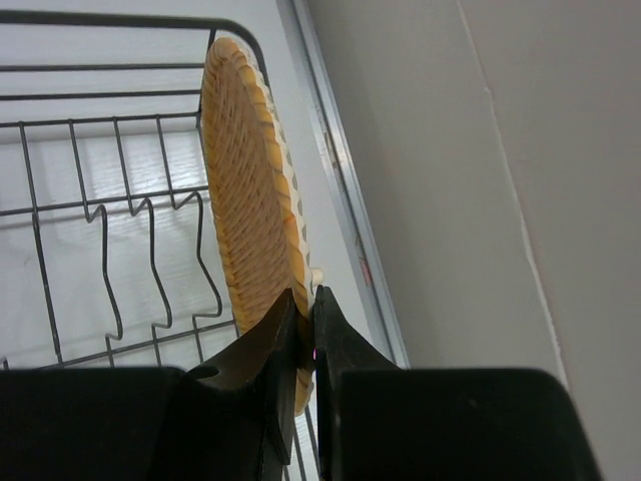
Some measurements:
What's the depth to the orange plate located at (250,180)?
About 184mm.
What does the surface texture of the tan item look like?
It has a woven, basket-like texture.
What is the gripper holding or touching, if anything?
The edge of a tan woven item
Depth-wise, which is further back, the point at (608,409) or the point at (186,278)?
The point at (186,278).
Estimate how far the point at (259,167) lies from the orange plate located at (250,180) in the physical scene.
About 17mm.
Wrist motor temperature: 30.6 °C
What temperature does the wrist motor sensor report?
30.6 °C
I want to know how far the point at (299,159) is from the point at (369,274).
About 132mm.
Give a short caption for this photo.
Gripper at a woven item in a wire rack
